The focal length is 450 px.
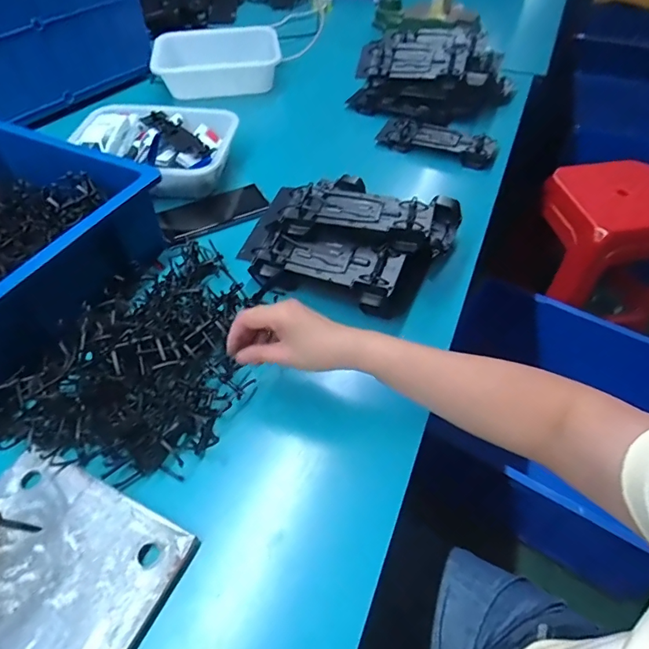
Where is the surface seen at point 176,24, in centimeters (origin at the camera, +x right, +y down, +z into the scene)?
(-34.8, -70.5, 104.6)

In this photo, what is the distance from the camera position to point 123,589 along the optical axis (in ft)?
1.128

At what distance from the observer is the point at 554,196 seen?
1.065 m

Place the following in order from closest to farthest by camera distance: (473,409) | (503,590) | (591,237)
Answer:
(473,409)
(503,590)
(591,237)

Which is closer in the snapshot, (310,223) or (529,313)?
(310,223)

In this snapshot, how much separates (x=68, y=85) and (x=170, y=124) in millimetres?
292

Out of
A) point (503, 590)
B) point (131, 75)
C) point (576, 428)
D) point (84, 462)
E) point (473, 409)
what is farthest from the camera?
point (131, 75)

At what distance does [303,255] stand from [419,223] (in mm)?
134

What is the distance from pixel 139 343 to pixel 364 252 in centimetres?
25.4

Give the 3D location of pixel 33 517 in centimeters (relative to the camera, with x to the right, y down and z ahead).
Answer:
(-25.3, 16.8, 38.7)

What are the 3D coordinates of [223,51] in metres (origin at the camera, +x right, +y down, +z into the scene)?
(-0.196, -0.532, 0.866)

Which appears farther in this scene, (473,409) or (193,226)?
(193,226)

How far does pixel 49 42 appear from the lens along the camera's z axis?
74.1cm

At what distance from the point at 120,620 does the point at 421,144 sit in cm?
71.0

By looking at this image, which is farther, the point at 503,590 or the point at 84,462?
the point at 503,590

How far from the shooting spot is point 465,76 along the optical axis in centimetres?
74.4

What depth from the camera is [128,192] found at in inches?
20.45

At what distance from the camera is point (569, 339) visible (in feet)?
3.542

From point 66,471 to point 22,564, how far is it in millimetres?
77

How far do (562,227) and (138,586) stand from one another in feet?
3.741

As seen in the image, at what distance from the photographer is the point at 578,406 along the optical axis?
0.338m

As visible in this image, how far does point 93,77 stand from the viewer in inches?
32.09

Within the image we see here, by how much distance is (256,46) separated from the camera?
34.17 inches
